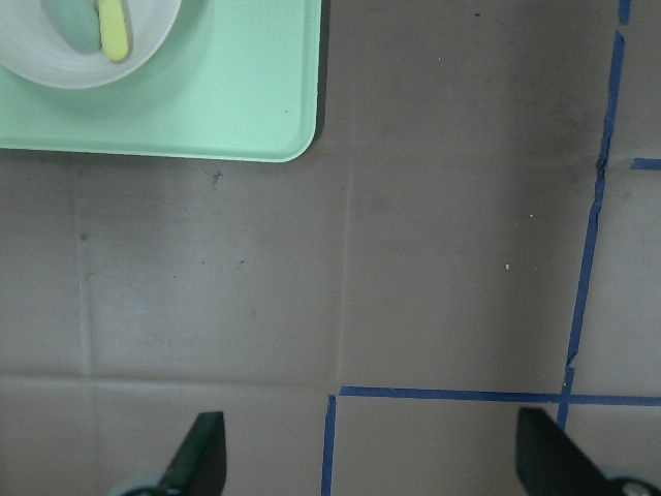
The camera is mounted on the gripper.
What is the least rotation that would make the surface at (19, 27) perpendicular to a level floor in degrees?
88 deg
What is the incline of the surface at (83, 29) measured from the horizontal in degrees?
14 deg
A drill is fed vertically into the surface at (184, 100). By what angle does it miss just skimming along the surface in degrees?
90 deg
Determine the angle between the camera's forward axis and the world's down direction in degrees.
12 deg
